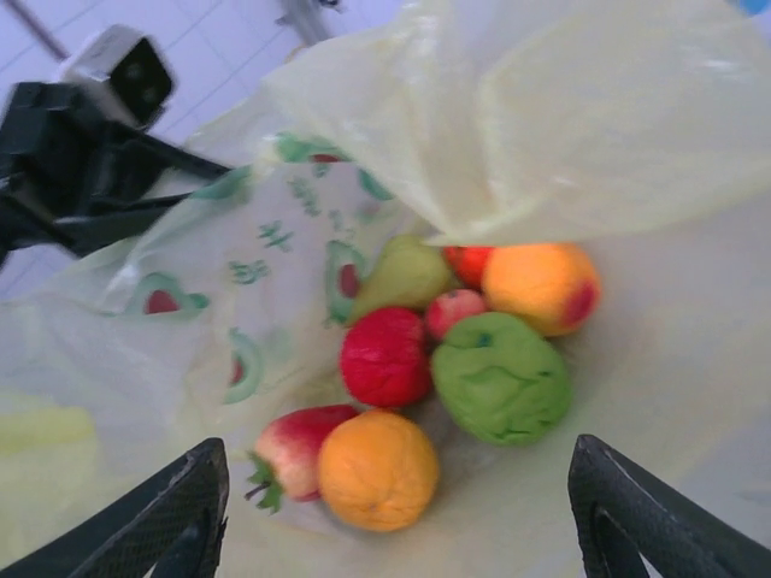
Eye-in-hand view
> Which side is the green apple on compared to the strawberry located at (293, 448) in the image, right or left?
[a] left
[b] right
b
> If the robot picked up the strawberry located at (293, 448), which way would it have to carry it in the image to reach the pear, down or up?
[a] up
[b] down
a
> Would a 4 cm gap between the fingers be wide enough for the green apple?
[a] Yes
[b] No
b
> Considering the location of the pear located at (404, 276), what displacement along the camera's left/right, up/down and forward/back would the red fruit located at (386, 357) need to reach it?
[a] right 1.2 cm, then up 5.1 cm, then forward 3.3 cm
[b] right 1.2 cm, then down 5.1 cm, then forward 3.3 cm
a
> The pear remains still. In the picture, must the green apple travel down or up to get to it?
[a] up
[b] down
a
